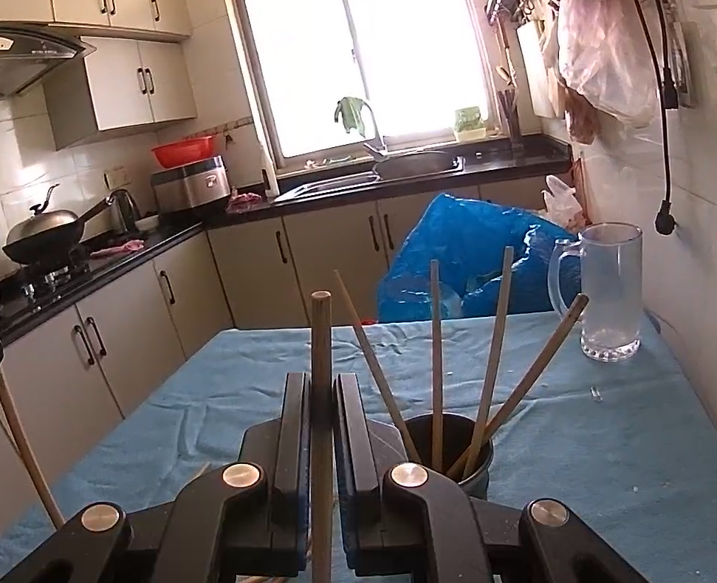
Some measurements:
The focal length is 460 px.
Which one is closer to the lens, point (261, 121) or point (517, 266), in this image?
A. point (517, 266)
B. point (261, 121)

A

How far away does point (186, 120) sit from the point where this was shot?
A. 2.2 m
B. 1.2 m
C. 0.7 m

A

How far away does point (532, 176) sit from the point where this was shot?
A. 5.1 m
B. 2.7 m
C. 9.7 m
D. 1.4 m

D

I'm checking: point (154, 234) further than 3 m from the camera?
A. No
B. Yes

A

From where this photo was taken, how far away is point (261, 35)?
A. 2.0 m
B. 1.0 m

A

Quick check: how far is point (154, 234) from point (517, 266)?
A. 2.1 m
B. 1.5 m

B

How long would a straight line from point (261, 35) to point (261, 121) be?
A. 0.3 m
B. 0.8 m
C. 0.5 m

C

